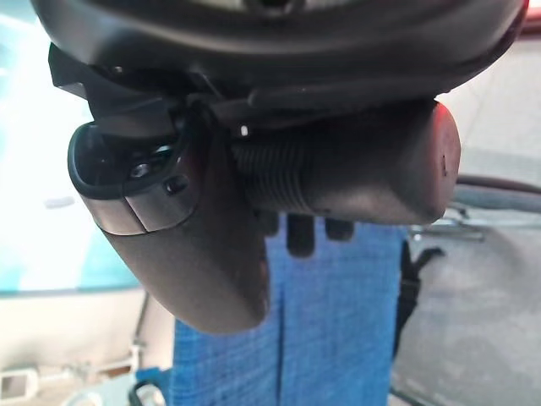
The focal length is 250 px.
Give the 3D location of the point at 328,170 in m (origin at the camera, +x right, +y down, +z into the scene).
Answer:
(0.014, -0.010, 0.060)

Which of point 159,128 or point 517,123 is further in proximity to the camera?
point 517,123

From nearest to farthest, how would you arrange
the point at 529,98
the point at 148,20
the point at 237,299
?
1. the point at 148,20
2. the point at 237,299
3. the point at 529,98

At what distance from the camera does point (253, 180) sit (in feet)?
0.242

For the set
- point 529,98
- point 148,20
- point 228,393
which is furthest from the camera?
point 529,98

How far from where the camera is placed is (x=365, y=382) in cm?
32.8

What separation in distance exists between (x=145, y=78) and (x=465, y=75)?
6.2cm

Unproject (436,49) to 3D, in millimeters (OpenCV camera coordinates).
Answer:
(28, -27, 42)

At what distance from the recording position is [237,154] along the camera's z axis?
0.077 meters

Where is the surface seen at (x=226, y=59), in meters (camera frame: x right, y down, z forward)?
(-0.007, -0.026, 0.043)

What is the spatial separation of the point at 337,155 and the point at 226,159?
0.089ft

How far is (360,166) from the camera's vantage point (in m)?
0.056

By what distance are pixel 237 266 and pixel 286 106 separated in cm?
4.1

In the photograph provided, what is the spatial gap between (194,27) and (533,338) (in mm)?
801

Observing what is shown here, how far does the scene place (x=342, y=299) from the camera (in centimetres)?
29.5

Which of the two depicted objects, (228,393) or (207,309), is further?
(228,393)

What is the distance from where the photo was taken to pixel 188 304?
70 mm

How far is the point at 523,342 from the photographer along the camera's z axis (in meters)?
0.537

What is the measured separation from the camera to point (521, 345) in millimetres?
539

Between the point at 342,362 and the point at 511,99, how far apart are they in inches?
27.11

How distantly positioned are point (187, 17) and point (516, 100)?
2.642 feet

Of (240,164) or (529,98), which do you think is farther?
(529,98)

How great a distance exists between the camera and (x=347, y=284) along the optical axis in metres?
0.303
